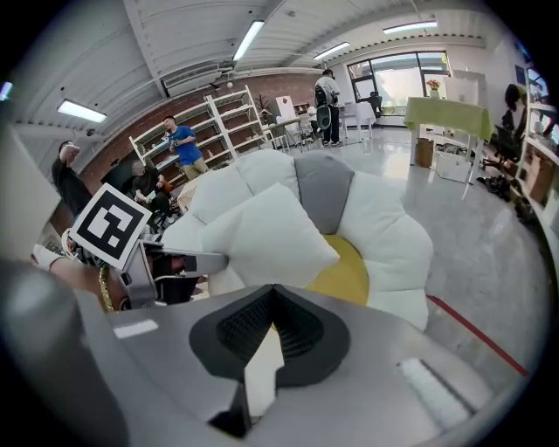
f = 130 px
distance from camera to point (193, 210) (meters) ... 0.41
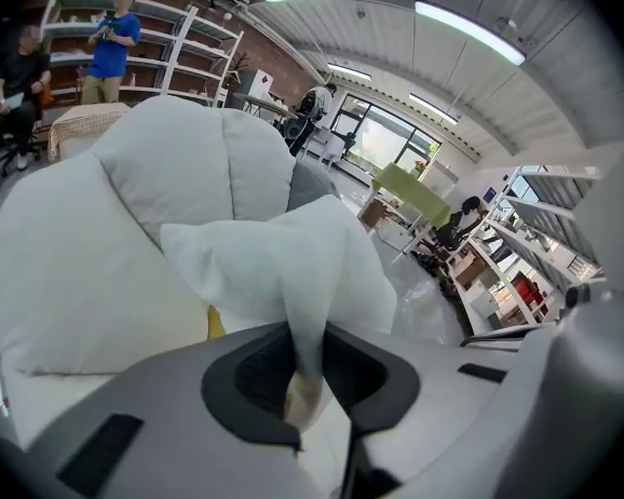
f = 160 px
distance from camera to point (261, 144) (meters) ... 0.32
